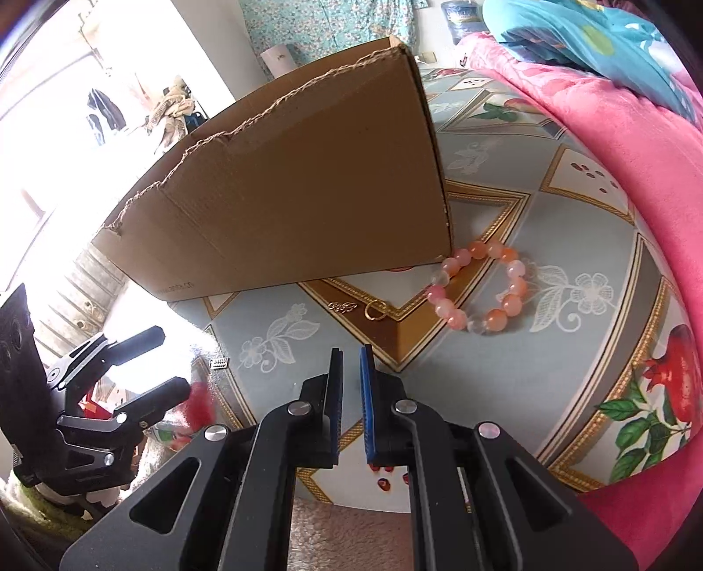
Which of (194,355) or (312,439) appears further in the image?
(194,355)

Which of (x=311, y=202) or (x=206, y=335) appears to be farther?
(x=206, y=335)

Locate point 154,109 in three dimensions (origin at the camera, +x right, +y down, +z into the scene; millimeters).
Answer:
(-1609, -1509, 1417)

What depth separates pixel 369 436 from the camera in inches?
2.92

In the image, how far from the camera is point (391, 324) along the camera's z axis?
140 millimetres

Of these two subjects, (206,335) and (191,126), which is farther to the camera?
(191,126)

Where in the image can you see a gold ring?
(375,310)

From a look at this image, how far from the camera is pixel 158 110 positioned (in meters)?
1.384

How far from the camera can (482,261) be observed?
13.4 centimetres

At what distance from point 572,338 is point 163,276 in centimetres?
28.9

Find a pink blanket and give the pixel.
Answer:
(615, 154)

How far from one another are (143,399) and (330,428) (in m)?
0.120

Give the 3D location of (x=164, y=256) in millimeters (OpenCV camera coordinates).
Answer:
(-143, -26, 174)

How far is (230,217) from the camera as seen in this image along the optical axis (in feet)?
0.442

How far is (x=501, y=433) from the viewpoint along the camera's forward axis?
0.063 metres

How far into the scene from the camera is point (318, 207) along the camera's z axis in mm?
125

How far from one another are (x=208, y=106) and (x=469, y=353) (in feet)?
7.025

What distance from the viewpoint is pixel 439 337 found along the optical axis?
0.125 m

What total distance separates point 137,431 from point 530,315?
21.5 centimetres
